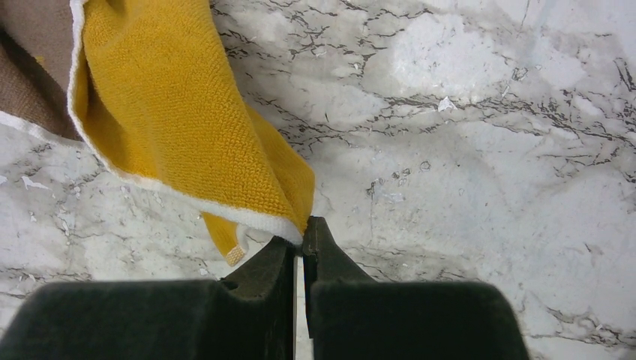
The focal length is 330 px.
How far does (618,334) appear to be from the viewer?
0.222 metres

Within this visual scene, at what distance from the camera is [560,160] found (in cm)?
19.3

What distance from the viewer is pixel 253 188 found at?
11.6 cm

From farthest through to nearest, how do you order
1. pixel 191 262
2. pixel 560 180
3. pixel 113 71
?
pixel 191 262 → pixel 560 180 → pixel 113 71

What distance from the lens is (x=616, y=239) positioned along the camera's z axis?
8.03 inches

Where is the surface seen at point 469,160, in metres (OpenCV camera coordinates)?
(0.091, -0.013, 0.196)

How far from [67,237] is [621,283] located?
38.1cm

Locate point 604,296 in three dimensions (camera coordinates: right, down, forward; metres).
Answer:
(0.190, 0.077, 0.215)

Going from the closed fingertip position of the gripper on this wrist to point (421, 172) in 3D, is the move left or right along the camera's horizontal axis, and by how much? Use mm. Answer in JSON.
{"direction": "right", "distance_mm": 69}

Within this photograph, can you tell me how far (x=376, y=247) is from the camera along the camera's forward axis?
0.709 feet

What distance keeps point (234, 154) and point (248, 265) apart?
47 millimetres

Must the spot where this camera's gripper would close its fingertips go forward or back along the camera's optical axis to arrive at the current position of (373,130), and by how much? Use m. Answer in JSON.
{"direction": "forward", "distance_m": 0.046}

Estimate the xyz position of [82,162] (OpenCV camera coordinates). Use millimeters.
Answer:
(-158, -13, 213)

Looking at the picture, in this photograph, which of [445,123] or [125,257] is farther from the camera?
[125,257]

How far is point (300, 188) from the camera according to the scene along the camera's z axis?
14.8 cm

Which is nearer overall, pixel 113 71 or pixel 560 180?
pixel 113 71

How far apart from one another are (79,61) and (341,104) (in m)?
0.133

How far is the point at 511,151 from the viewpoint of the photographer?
0.193 metres

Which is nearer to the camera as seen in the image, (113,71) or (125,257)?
(113,71)

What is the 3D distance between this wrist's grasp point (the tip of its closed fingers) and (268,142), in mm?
42

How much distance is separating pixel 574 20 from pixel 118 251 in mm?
317

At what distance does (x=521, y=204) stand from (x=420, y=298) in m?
0.205

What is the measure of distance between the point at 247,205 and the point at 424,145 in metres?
0.123

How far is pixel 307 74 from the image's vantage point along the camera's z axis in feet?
0.620

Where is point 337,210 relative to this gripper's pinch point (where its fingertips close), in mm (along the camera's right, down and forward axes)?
(18, 0, 62)

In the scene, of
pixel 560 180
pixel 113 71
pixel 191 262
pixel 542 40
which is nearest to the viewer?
pixel 113 71

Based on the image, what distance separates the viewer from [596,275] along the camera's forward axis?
0.211 meters
